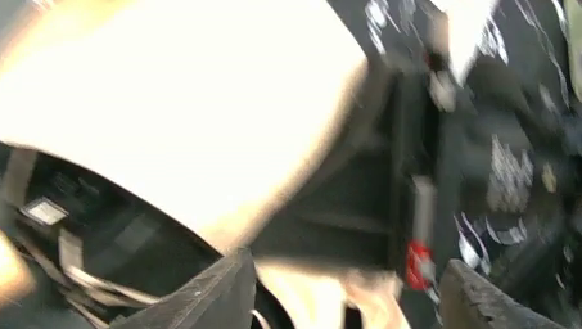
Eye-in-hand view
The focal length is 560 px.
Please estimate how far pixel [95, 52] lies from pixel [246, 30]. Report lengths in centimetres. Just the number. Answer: 5.7
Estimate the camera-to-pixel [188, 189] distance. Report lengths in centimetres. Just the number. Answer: 20.8
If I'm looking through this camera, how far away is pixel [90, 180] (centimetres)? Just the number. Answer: 21.6
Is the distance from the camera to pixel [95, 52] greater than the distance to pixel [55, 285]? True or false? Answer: false
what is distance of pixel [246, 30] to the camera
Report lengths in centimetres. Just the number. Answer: 22.7
